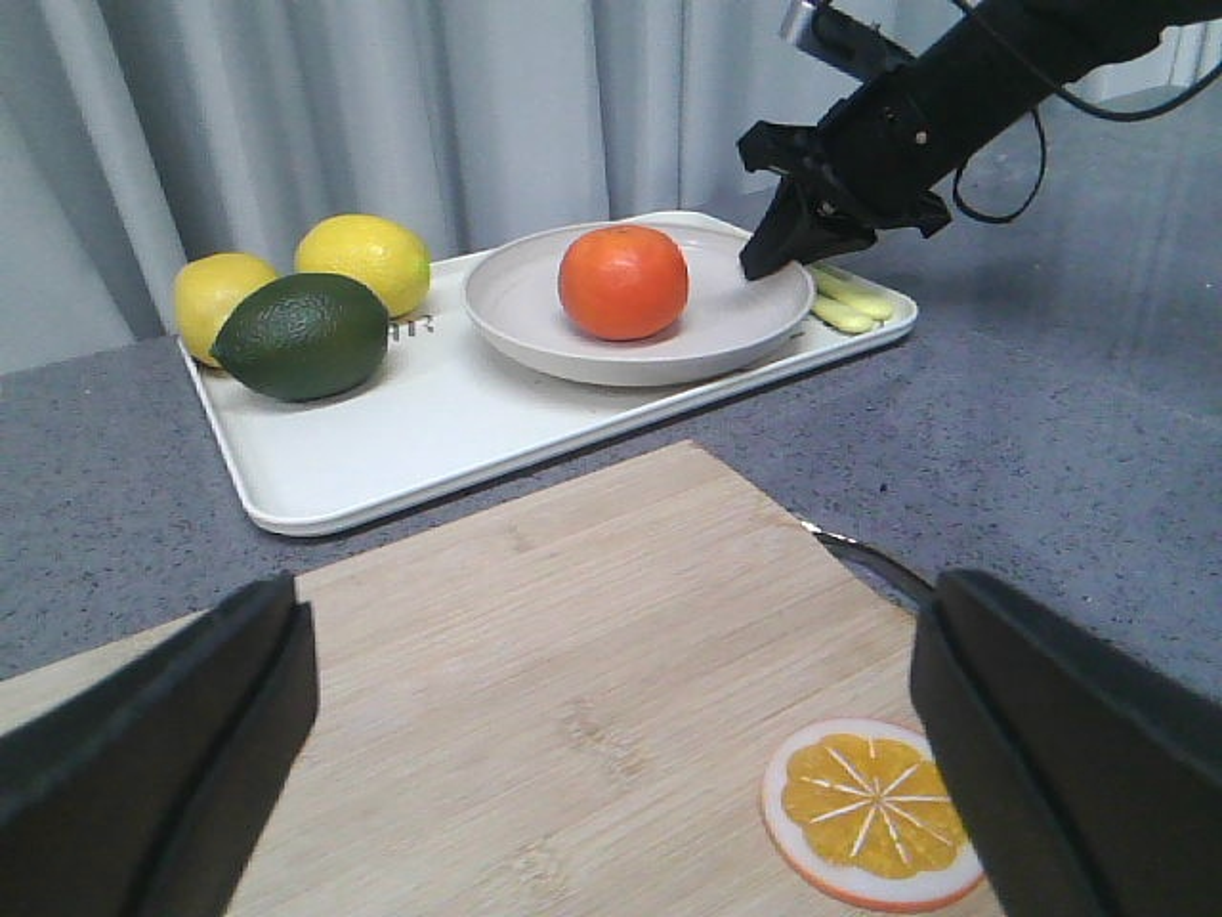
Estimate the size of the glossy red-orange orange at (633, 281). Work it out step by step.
Real size ~ 6.9 cm
Edge pixels: (558, 281), (688, 281)
Size in pixels = 688 - 558 = 130 px
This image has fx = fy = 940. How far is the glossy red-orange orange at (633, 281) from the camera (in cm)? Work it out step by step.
Depth = focal length * real size / size in pixels = 940 * 6.9 / 130 = 49.9 cm
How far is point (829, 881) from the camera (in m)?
0.230
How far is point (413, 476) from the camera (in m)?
0.425
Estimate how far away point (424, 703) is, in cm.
29.1
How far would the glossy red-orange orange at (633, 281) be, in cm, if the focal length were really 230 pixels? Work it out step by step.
Depth = focal length * real size / size in pixels = 230 * 6.9 / 130 = 12.2 cm
